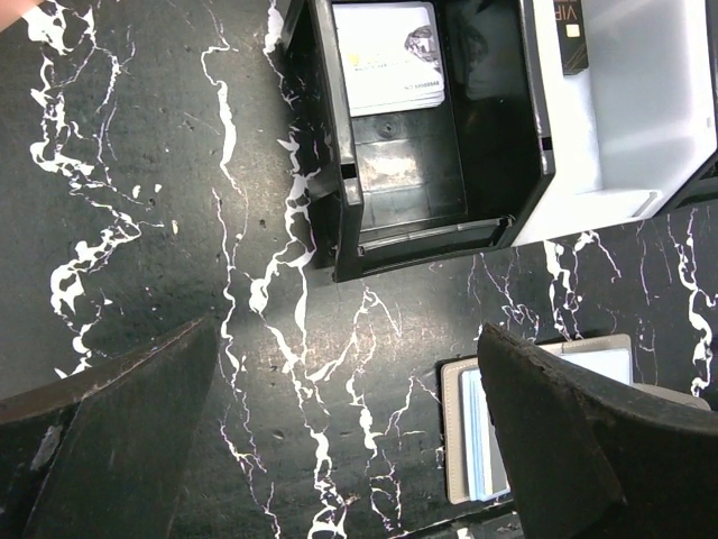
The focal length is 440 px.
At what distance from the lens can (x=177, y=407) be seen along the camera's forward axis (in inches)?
4.55

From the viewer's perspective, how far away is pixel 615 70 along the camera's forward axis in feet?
1.014

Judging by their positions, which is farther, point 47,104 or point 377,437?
point 377,437

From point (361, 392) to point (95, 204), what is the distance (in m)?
0.198

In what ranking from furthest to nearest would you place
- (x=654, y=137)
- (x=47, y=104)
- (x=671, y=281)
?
1. (x=671, y=281)
2. (x=654, y=137)
3. (x=47, y=104)

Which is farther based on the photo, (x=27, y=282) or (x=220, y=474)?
(x=220, y=474)

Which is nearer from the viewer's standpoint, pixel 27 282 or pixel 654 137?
pixel 27 282

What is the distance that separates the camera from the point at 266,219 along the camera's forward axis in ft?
0.890

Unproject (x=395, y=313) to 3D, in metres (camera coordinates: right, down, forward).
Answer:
(0.030, 0.028, 0.298)

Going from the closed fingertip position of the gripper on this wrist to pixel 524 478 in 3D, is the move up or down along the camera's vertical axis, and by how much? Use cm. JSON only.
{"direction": "down", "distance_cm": 3.2}

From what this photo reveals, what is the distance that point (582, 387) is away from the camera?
0.087 metres

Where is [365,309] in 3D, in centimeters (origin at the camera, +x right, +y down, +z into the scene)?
(0.9, 2.4, 29.2)

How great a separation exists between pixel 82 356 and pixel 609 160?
15.00 inches

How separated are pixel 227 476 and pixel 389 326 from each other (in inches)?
5.52

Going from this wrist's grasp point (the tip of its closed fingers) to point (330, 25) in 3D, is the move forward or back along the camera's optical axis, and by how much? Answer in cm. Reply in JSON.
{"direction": "forward", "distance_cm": 4.8}

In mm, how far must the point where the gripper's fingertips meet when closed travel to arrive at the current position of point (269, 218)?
142

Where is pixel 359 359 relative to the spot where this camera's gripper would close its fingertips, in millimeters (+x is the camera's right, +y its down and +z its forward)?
(8, 39, 144)

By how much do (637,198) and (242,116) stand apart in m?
0.268

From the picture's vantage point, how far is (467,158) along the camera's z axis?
0.295 m

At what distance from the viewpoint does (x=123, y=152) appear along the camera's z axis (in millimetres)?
247

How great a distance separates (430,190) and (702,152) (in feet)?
0.550

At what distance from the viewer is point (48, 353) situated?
0.242 metres

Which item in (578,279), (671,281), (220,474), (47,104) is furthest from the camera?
(671,281)

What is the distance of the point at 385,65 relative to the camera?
274mm

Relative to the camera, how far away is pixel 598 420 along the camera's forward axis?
7.5 cm

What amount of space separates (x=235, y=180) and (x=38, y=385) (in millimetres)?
159

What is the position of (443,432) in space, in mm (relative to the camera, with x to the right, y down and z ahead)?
(66, 114, 313)
